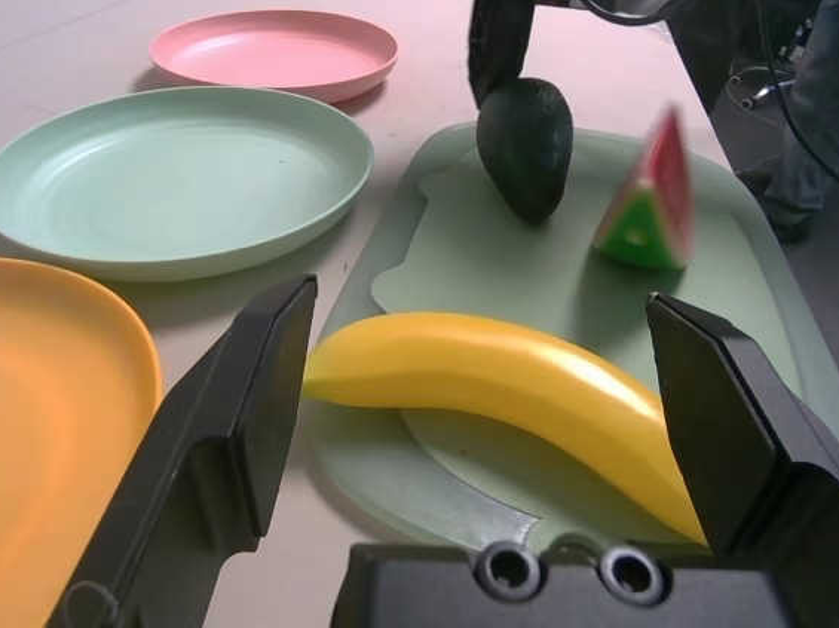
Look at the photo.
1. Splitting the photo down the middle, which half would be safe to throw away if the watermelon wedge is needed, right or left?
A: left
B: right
A
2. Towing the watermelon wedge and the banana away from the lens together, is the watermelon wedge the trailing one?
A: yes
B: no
B
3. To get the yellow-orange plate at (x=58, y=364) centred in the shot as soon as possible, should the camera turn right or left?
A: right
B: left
B
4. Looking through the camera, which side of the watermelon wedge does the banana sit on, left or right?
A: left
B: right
A
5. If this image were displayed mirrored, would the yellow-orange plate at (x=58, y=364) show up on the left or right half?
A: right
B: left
A
